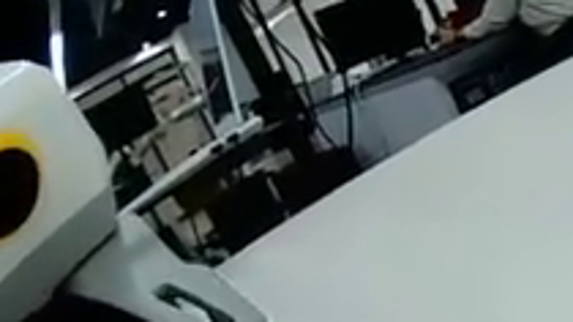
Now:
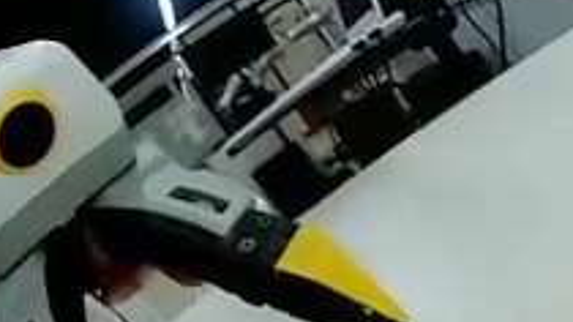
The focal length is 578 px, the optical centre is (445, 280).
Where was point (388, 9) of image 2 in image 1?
[248, 113]
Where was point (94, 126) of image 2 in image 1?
moved
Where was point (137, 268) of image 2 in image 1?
moved
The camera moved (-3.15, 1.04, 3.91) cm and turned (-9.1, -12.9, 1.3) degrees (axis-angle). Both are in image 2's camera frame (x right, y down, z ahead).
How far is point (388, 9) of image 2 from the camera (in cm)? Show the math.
Same point in image 1: (248, 113)
Lens distortion: too large to triangulate
Depth ≈ 61.6 cm
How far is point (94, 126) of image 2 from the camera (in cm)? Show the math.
Same point in image 1: it moved, so can't triangulate
Depth ≈ 17.3 cm
